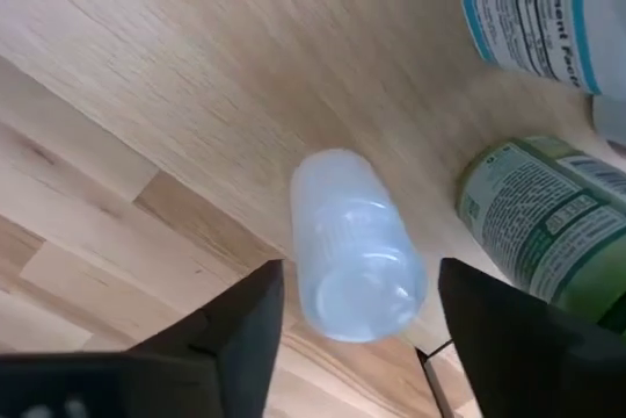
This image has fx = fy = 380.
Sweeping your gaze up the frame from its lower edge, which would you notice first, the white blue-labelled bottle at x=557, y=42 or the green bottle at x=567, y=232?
The green bottle
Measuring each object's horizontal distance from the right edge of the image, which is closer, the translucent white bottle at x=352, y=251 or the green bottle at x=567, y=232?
The green bottle
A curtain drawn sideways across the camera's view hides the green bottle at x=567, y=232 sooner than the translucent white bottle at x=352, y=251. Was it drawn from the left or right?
Right
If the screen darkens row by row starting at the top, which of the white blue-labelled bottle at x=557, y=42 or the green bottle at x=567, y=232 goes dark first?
The white blue-labelled bottle
